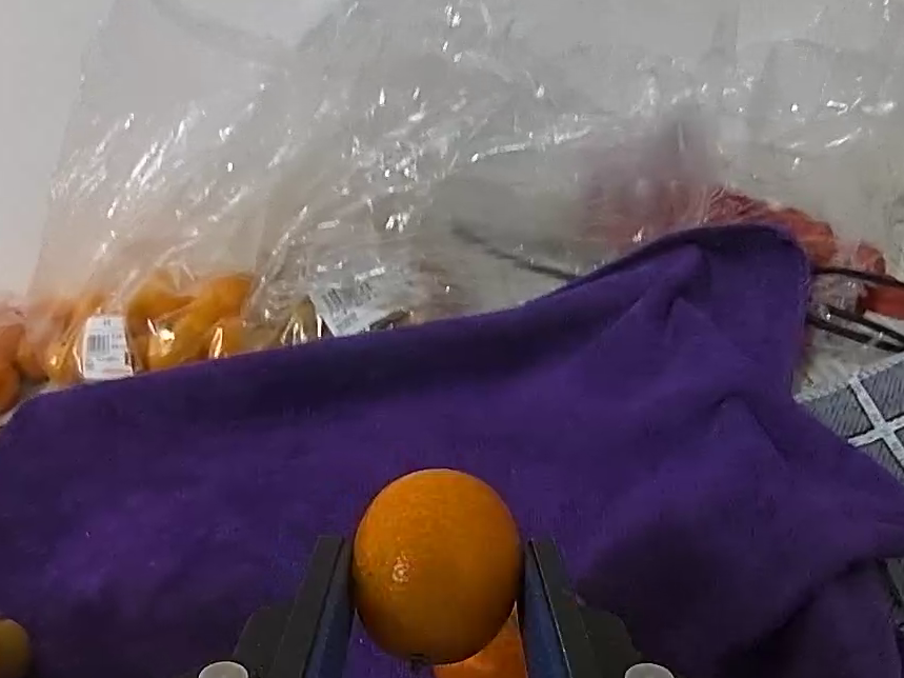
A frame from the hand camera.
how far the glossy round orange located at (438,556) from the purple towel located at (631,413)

approx. 5.2 inches

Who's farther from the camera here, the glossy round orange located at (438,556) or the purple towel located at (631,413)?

the purple towel

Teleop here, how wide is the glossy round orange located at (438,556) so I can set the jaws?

approx. 1.1 inches

